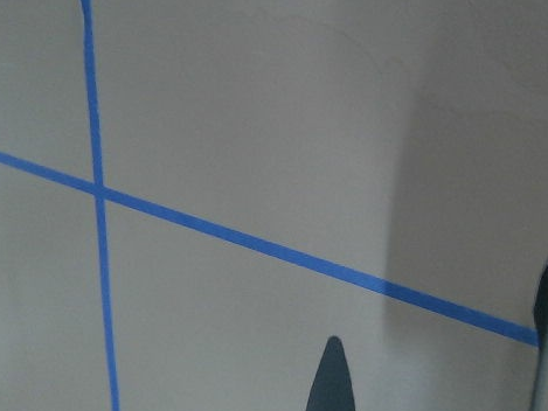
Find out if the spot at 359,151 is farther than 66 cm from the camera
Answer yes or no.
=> no
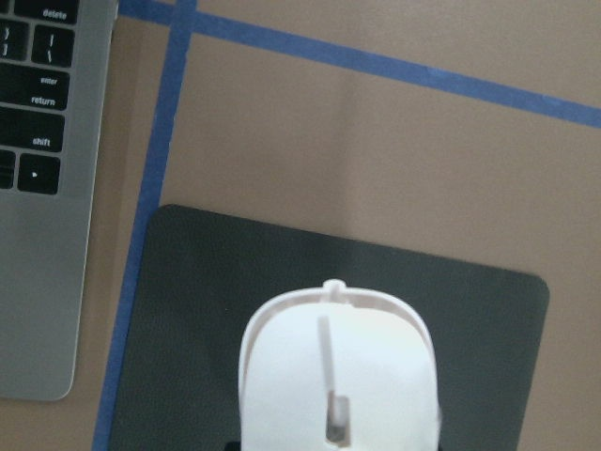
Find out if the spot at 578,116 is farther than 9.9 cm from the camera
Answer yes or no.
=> yes
